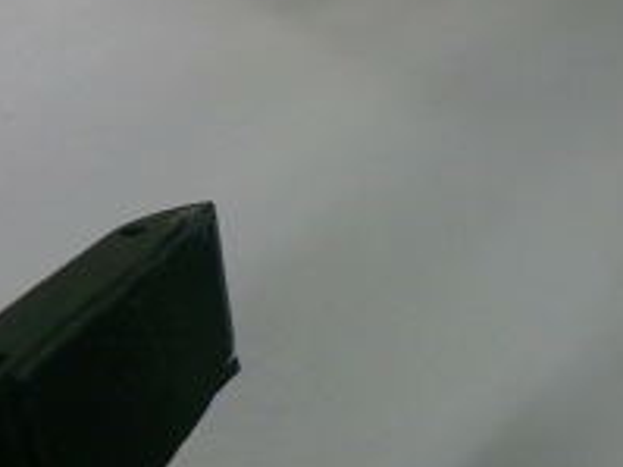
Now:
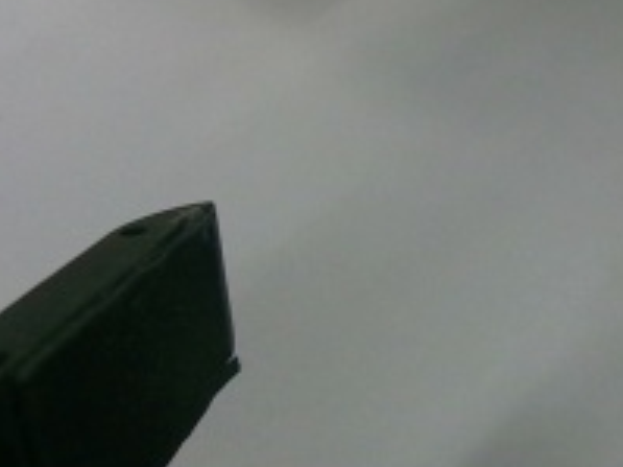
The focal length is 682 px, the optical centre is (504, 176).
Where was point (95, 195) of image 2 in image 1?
[105, 194]
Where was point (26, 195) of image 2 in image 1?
[37, 194]
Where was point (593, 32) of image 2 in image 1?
[598, 34]
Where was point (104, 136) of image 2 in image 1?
[114, 135]
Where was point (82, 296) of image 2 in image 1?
on the gripper
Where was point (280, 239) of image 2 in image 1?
[288, 238]
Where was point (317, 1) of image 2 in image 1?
[324, 2]
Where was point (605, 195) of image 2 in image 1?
[611, 195]
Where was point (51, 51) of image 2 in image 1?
[61, 51]
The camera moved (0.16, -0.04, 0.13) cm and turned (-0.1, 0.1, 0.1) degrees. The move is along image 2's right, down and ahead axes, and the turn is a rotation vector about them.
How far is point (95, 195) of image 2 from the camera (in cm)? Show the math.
In image 1: (105, 194)
Lens distortion: small
Without the rotation = (105, 194) rotated by (0.1, -0.1, -0.1) degrees = (103, 194)
Parallax in x = 103 − 95 = 8 px, too small to triangulate
Depth ≈ 19.5 cm
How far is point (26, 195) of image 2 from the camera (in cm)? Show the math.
In image 1: (37, 194)
Lens distortion: small
Without the rotation = (37, 194) rotated by (0.1, -0.1, -0.1) degrees = (35, 194)
Parallax in x = 35 − 26 = 9 px, too small to triangulate
Depth ≈ 19.5 cm
